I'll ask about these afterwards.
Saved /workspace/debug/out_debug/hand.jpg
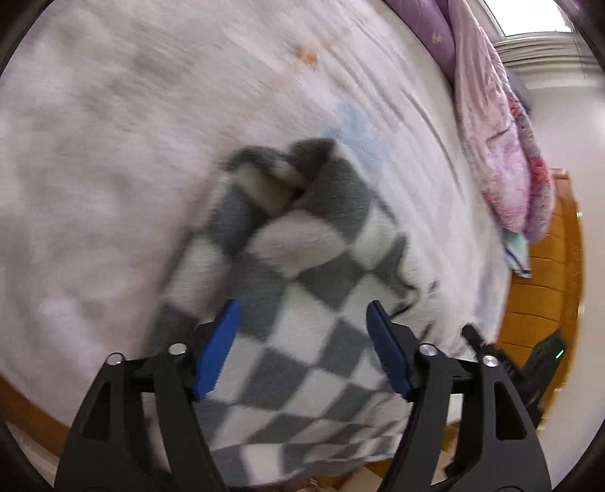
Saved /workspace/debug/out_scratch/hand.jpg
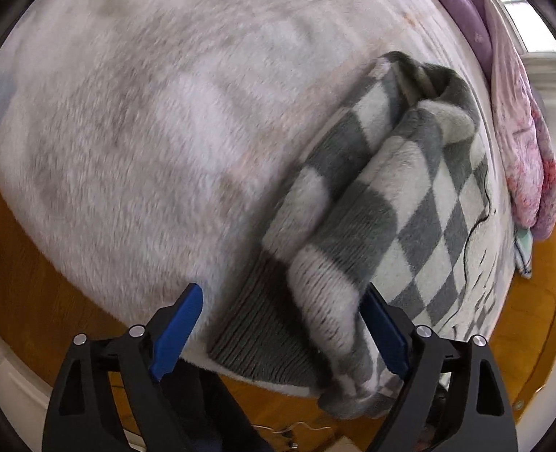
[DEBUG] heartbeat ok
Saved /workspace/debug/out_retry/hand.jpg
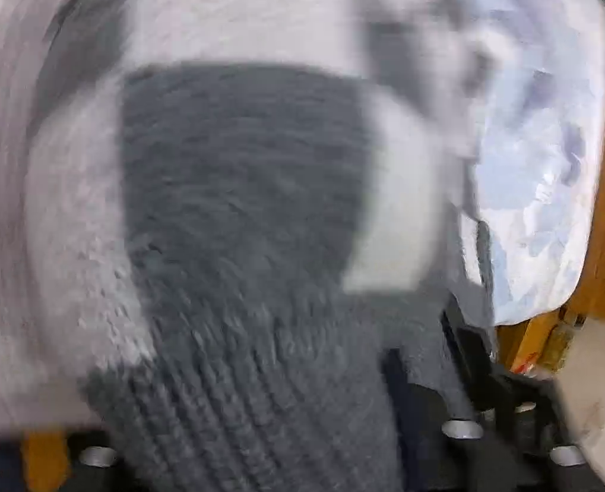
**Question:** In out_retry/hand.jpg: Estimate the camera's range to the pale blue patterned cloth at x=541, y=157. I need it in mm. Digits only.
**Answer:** 484

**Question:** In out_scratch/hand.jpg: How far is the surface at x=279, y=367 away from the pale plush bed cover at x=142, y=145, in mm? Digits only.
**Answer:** 151

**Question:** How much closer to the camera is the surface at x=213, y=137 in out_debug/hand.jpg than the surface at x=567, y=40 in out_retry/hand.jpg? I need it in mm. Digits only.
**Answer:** 305

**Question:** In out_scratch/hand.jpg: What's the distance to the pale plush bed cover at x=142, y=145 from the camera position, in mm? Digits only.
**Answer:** 98

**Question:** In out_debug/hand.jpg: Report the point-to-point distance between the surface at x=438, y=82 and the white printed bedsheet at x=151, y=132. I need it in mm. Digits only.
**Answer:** 596

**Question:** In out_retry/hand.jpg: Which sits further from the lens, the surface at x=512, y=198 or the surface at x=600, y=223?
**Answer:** surface at x=600, y=223

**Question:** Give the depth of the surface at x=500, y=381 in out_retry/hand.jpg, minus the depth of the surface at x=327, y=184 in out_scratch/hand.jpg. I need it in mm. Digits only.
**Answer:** 63

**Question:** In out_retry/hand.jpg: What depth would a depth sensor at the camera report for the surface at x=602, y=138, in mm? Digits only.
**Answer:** 670

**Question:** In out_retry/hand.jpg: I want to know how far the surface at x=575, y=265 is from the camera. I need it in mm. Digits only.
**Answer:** 720

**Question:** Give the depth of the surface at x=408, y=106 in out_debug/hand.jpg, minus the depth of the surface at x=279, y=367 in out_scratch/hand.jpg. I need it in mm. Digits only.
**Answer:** 185

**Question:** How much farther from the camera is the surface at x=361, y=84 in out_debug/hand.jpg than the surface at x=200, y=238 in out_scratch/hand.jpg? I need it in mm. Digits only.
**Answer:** 129

